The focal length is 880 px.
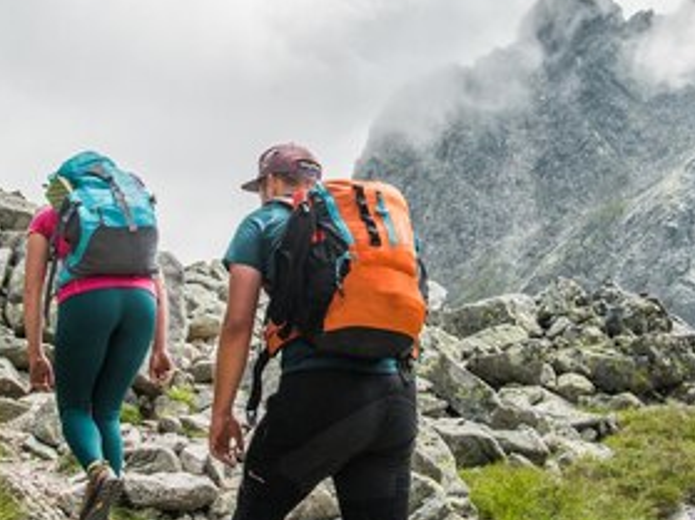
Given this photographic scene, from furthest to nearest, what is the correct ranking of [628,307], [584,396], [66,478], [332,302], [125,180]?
[628,307] → [584,396] → [66,478] → [125,180] → [332,302]

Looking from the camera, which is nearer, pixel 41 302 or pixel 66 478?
pixel 41 302

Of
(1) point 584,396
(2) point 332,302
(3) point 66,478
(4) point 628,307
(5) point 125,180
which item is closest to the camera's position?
(2) point 332,302

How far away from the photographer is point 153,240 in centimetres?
684

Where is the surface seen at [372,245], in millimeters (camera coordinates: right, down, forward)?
(131, -80, 4667)

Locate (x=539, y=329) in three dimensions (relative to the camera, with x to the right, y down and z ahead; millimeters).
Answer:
(5881, 2136, 27229)

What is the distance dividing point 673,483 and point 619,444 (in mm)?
2649

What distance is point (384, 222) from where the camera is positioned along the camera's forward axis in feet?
15.6

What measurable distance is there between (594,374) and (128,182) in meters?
17.8

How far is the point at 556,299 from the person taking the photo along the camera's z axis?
30.5 meters

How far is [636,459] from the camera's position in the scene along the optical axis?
14.4 m

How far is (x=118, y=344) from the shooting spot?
22.3 ft

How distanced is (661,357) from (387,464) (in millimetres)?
20525

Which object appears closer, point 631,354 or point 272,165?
point 272,165

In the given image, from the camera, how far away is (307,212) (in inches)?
186

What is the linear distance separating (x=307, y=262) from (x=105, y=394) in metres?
2.97

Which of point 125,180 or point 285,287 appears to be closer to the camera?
point 285,287

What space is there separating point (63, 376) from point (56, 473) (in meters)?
2.37

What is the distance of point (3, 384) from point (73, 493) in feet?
9.94

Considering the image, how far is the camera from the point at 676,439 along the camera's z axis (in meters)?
16.3

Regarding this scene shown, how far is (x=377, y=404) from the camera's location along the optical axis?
463 centimetres

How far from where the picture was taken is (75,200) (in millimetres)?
6658

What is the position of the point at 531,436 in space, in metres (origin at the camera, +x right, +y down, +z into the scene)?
(2.89, 2.78, 13.97)
